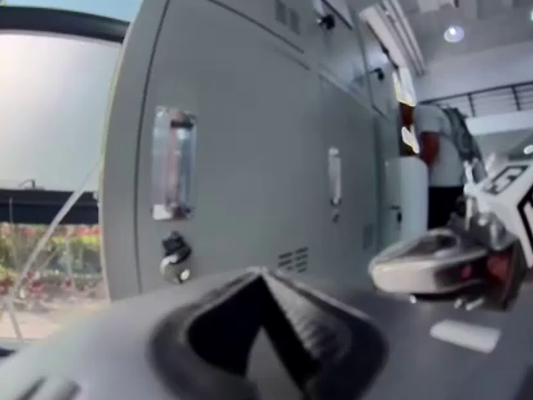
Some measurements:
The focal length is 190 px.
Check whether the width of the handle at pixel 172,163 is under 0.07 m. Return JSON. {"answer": true}
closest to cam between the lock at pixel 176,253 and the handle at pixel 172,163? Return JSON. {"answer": "lock"}
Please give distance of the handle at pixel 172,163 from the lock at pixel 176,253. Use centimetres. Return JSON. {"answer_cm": 8.3}
